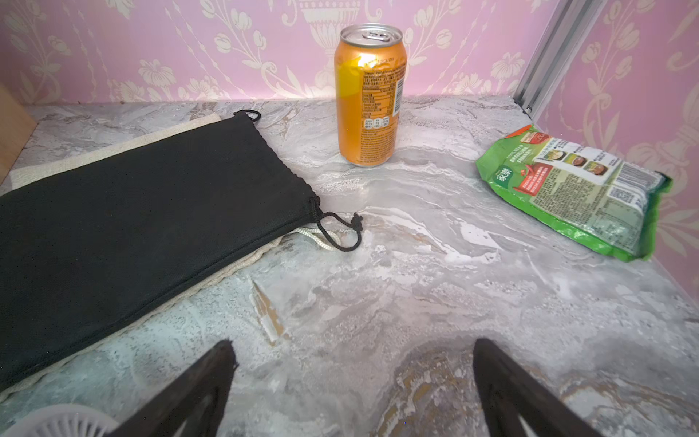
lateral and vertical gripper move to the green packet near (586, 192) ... Right 216 mm and up 4 mm
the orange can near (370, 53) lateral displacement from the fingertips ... Right 14 mm
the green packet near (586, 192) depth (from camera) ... 225 mm
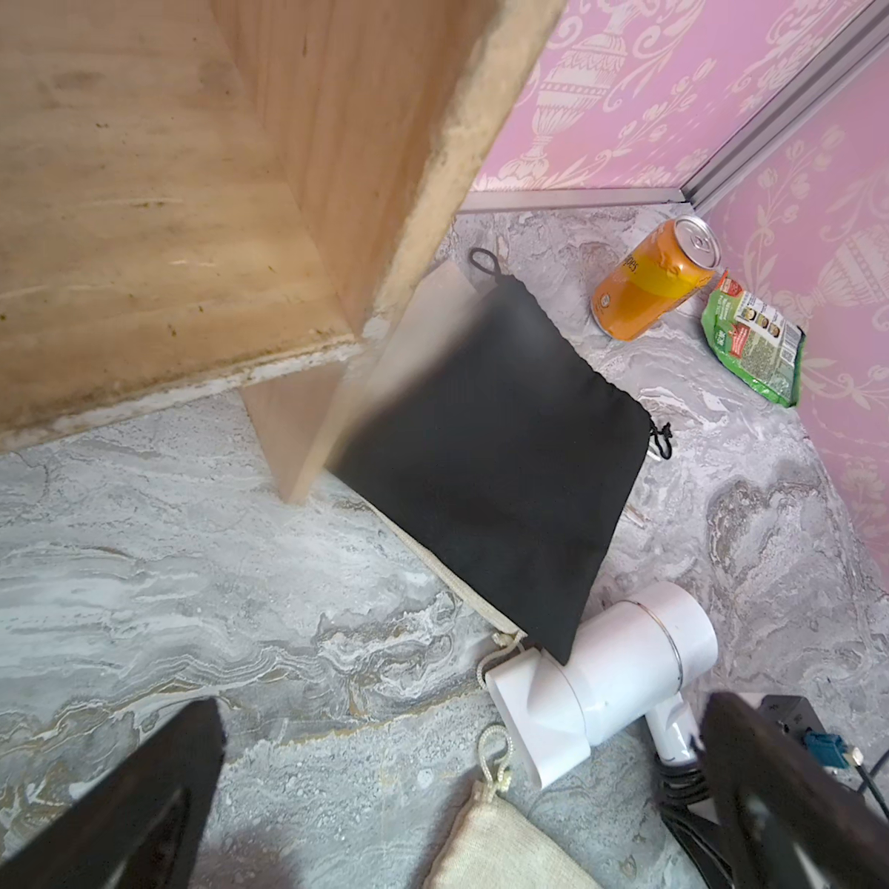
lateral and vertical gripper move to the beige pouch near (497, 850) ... Right 20 mm and down 262 mm
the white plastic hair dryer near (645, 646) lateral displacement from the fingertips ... Right 129 mm
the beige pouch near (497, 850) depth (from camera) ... 306 mm
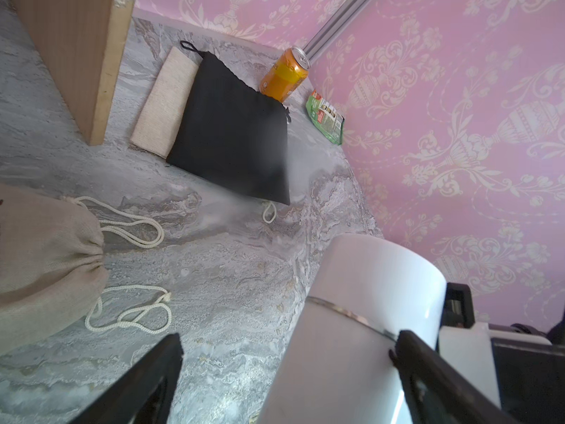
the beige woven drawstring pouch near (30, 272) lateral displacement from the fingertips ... Left 198 mm
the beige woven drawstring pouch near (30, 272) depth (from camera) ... 180 mm
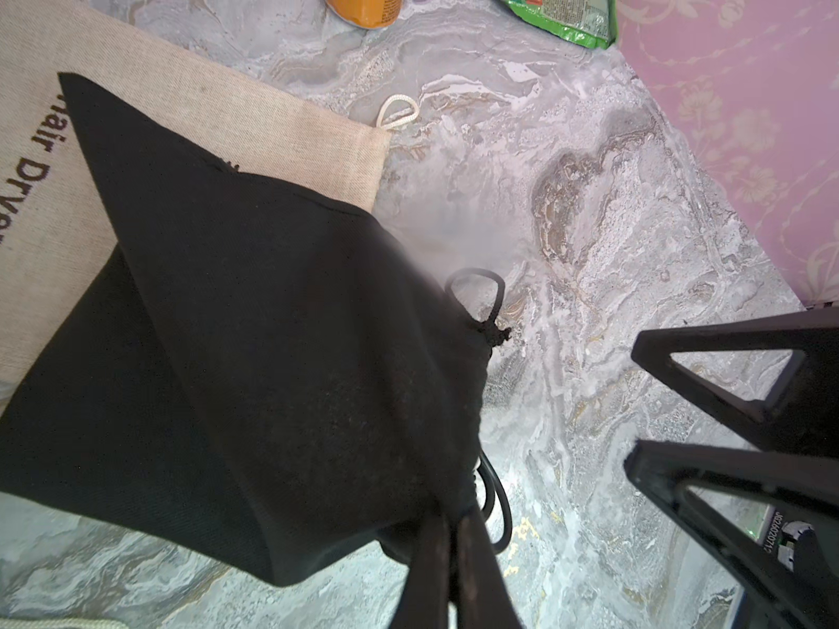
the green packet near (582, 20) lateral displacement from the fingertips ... Right 130 mm
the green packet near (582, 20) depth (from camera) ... 358 mm
